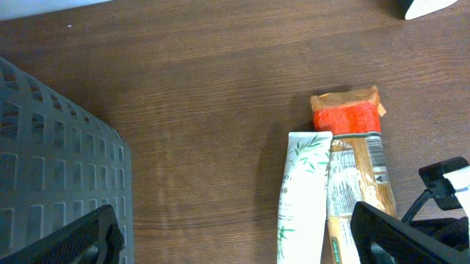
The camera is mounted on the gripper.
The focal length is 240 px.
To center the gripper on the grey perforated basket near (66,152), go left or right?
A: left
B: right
A: left
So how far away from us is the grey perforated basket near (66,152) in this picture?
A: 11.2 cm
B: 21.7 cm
B: 21.7 cm
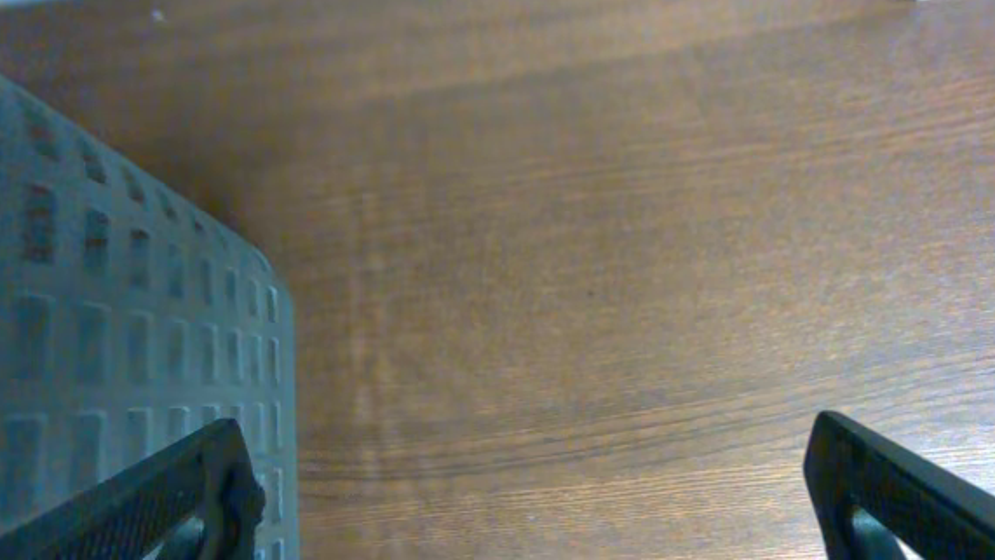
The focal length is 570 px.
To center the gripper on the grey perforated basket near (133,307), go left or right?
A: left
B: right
A: left
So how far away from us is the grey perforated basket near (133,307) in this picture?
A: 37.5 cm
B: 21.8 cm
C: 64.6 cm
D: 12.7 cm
B: 21.8 cm
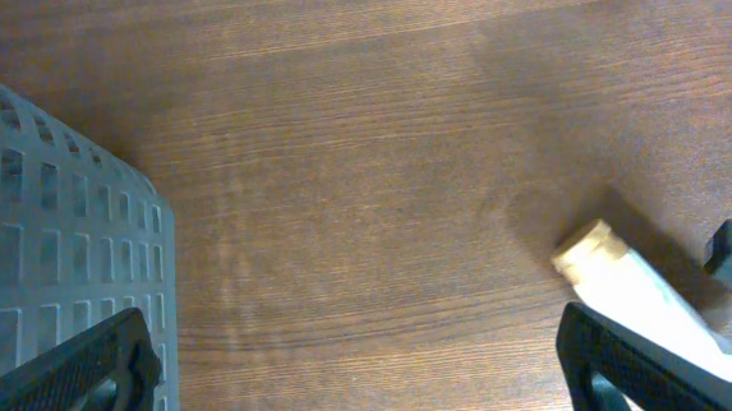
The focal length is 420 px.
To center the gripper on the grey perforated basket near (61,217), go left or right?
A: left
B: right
A: left
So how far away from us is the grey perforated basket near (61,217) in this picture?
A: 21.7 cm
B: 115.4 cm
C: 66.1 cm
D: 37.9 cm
A: 21.7 cm
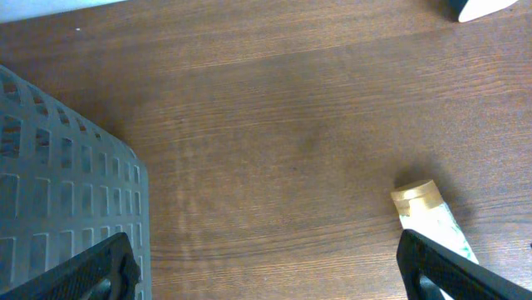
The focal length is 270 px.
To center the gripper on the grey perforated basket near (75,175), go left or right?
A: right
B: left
B: left
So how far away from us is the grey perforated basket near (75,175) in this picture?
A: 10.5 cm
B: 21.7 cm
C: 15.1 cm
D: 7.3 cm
B: 21.7 cm
